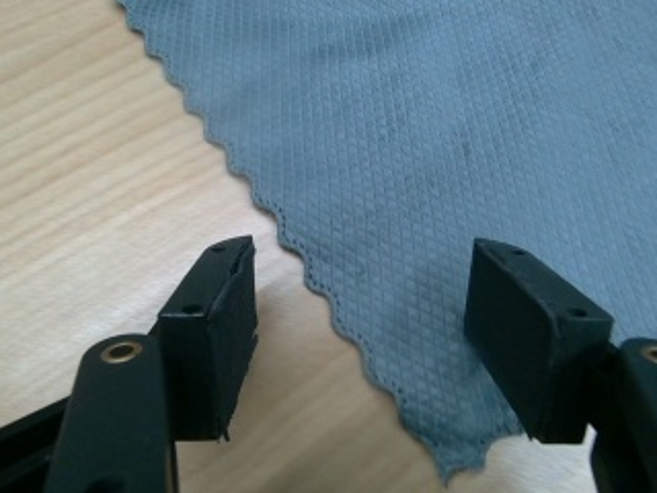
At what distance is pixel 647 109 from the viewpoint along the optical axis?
0.14 meters

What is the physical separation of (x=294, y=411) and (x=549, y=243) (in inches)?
3.10

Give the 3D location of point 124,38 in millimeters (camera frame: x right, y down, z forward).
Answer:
(-68, -70, 147)

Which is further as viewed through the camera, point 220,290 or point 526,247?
point 526,247

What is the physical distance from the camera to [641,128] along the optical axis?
13.6cm

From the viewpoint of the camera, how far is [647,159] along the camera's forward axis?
131 millimetres

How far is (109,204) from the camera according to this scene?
0.397 ft

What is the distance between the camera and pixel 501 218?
122 millimetres

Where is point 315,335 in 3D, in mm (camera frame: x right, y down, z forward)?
(-3, 22, 108)

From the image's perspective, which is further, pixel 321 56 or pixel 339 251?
pixel 321 56

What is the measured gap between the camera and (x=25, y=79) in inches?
5.46

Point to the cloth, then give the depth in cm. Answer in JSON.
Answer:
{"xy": [499, 134], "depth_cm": 13.4}

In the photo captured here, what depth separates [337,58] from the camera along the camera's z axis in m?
0.14

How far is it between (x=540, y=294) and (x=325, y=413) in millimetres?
54

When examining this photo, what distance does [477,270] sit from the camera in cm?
8.9

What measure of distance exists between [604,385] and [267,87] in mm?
118

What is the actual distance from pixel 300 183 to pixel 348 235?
0.067 ft
